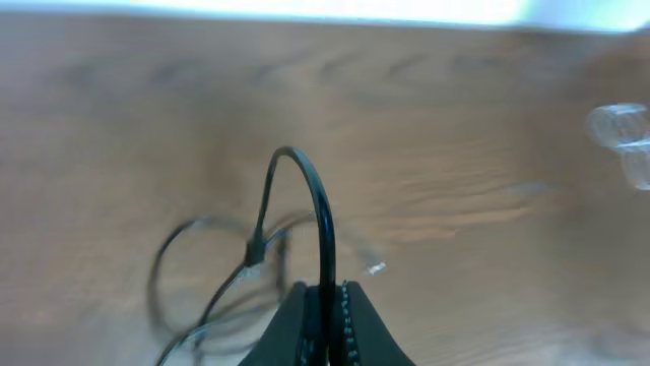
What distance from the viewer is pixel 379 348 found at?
61 mm

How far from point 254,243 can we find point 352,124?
0.674 ft

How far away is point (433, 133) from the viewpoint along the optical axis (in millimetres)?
490

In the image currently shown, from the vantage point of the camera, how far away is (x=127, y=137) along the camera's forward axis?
1.178 feet

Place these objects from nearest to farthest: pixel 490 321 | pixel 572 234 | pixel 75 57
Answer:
pixel 75 57
pixel 490 321
pixel 572 234

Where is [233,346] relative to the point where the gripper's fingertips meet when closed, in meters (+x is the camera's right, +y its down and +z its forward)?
(-0.095, 0.131, 0.236)

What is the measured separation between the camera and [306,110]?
1.430 ft

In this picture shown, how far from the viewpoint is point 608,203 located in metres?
0.562

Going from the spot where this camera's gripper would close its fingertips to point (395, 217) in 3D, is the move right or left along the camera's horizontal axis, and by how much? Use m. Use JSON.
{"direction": "right", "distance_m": 0.089}

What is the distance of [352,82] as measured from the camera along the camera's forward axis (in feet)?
1.550

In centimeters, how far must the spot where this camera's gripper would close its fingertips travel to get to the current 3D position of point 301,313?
2.3

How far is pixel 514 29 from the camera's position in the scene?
24.58 inches

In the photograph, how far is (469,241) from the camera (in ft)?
1.489

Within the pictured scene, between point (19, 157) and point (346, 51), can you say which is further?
point (346, 51)

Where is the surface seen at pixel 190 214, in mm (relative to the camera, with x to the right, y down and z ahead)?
(-148, 33, 356)

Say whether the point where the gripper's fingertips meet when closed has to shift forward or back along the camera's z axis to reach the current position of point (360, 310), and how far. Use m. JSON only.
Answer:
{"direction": "back", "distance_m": 0.021}

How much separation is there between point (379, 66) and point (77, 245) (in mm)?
436

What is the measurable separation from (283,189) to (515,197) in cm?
35.6

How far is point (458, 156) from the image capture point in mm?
492

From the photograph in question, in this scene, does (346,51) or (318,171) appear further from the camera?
(346,51)

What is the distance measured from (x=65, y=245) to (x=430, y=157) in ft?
1.450

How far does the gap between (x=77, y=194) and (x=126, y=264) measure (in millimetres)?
87

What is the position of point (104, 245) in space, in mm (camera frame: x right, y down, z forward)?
(-221, 61, 323)

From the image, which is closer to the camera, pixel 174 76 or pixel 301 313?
pixel 301 313

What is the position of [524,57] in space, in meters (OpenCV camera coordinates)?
(0.366, -0.234, 0.608)

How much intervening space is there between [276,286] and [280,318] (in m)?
0.306

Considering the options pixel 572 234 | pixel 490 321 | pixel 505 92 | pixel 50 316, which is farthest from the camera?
pixel 505 92
